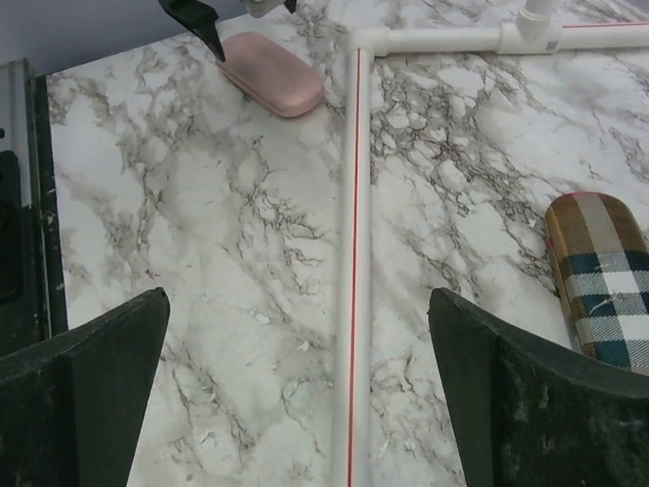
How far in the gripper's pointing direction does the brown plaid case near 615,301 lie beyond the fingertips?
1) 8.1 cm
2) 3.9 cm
1)
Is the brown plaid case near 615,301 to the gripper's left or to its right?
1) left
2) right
2)
